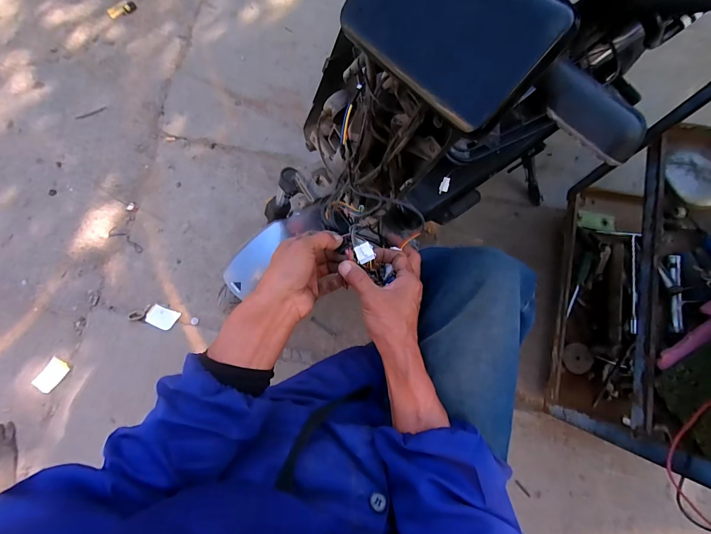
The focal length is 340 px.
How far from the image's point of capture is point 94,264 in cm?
108.9

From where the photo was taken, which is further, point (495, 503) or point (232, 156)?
point (232, 156)

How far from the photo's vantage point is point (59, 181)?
1139mm

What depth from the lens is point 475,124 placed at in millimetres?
216

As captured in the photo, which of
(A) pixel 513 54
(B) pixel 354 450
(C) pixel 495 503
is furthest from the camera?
(B) pixel 354 450

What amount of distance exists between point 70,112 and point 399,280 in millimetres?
1434

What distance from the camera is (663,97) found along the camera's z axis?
1045 mm

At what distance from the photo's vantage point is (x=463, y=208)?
33.15 inches

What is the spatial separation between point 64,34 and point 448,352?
5.933ft

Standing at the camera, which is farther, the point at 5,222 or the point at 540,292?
the point at 5,222

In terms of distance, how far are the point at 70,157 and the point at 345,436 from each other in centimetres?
137.1

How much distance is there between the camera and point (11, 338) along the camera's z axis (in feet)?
3.375

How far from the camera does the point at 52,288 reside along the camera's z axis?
1.070m

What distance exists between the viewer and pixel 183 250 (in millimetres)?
1105

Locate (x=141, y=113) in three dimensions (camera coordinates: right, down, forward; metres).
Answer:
(-0.760, -0.545, 1.199)

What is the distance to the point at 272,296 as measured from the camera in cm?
36.7

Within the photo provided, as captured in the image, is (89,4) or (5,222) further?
(89,4)

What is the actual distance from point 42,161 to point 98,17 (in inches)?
24.60

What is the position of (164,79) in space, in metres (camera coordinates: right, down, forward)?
(-0.691, -0.678, 1.224)

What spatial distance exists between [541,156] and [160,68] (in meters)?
1.367

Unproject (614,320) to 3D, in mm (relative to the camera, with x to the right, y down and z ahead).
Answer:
(657, 137, 858)

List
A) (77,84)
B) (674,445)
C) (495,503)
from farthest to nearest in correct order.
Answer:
(77,84)
(674,445)
(495,503)

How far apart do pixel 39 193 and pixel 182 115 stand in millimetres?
538
